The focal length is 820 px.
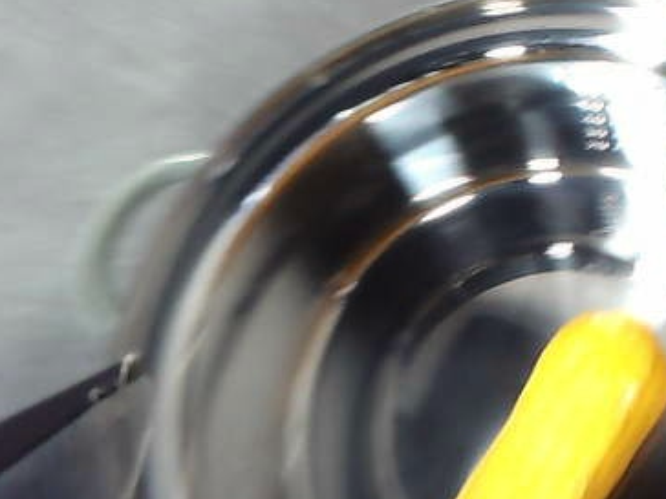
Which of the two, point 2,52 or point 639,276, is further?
point 2,52

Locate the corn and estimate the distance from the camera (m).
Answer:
[547,467], 0.240 m

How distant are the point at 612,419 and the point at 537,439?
0.023 m

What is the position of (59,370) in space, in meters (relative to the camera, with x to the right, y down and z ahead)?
(-0.133, 0.059, 0.433)

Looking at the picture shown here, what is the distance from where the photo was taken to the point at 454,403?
31.8 cm

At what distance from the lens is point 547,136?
0.282 metres

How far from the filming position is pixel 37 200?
1.606 ft

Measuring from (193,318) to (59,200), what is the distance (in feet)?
0.814

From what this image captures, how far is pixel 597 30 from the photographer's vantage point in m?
0.245

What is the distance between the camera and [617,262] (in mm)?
307

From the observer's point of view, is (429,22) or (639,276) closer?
(429,22)

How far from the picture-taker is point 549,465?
0.240 metres

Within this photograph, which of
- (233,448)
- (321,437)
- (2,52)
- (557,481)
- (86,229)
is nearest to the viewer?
(557,481)

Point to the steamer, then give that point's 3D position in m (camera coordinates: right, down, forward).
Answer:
(465, 315), at (0.053, 0.026, 0.325)

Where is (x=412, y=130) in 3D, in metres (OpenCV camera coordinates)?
(0.028, -0.042, 0.286)

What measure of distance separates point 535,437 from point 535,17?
13.2cm

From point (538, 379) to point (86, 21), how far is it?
0.406 m

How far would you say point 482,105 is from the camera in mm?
278

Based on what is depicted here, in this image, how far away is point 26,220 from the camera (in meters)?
0.486
